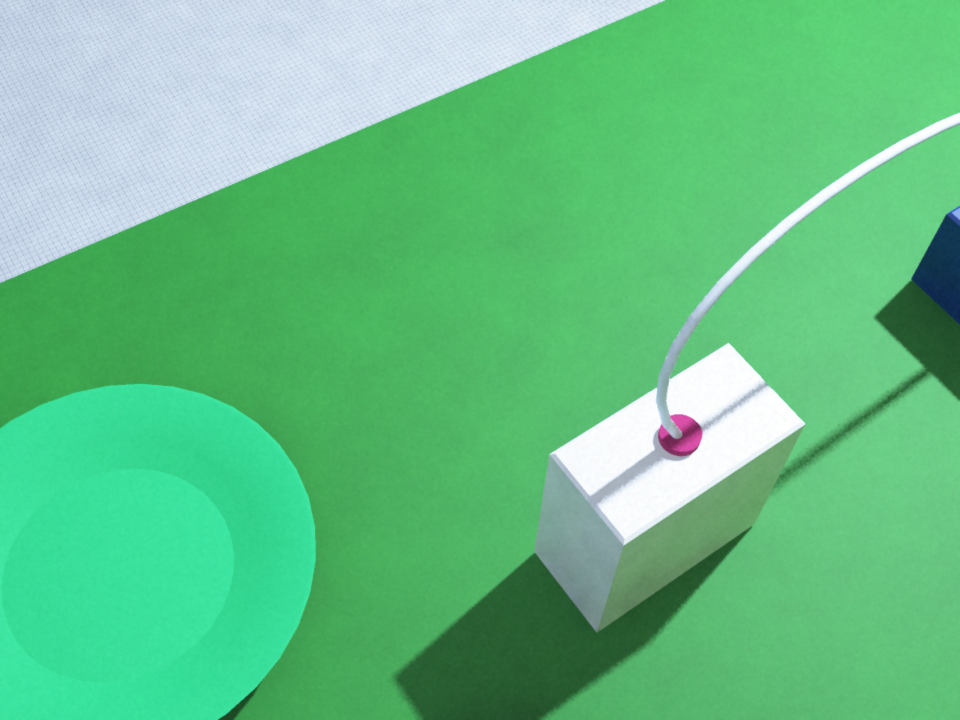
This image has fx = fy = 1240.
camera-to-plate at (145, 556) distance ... 28 inches
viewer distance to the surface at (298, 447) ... 30 inches
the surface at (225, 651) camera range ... 27 inches
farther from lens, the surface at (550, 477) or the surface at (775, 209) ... the surface at (775, 209)
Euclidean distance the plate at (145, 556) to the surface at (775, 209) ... 19 inches
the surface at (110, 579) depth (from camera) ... 28 inches
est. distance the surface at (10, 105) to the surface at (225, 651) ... 62 inches
